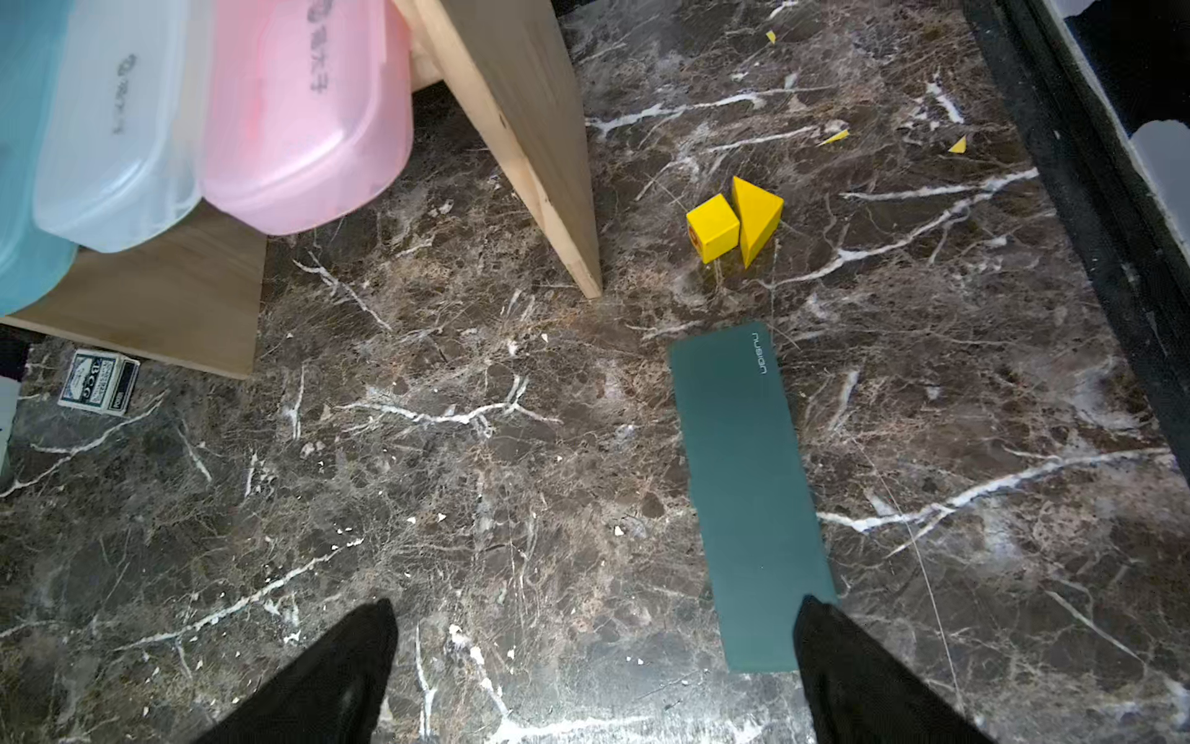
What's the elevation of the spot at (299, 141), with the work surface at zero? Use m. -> It's 0.232 meters up.
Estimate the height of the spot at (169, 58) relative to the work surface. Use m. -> It's 0.232 meters up.
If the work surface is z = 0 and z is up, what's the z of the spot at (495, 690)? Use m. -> Its height is 0.000 meters.
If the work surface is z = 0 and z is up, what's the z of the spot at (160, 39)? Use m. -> It's 0.233 meters up.
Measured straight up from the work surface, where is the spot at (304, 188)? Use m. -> It's 0.228 meters up.
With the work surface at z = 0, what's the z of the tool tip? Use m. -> The drop is 0.212 meters.
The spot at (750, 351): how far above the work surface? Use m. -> It's 0.025 meters up.
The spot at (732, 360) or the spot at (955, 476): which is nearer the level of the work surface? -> It's the spot at (955, 476).
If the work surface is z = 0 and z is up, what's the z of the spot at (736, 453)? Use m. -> Its height is 0.023 meters.
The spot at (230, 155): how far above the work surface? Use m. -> It's 0.232 meters up.
